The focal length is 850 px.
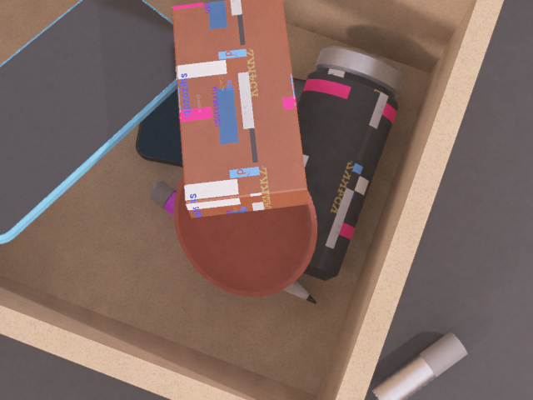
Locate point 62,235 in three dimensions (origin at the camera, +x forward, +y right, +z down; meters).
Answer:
(0.588, -0.141, 0.024)

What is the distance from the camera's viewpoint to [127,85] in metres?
0.467

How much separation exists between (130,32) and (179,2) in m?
0.135

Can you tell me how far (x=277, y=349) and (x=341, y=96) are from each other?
0.578 feet

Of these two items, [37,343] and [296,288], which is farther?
[296,288]

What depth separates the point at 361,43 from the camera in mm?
587

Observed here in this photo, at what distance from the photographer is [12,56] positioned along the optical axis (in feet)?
1.532

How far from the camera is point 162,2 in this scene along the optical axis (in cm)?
60.8

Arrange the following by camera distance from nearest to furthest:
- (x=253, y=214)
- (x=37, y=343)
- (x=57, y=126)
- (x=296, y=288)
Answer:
1. (x=37, y=343)
2. (x=57, y=126)
3. (x=253, y=214)
4. (x=296, y=288)

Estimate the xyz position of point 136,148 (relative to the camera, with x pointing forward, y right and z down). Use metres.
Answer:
(0.587, -0.089, -0.035)

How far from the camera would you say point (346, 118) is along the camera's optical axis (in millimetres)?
520

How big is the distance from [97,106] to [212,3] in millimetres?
84

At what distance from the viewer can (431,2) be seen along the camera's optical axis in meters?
0.477

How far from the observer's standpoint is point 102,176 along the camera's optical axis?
23.32 inches

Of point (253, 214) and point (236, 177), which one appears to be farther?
point (253, 214)

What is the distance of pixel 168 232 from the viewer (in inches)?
23.06

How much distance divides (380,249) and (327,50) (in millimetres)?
142

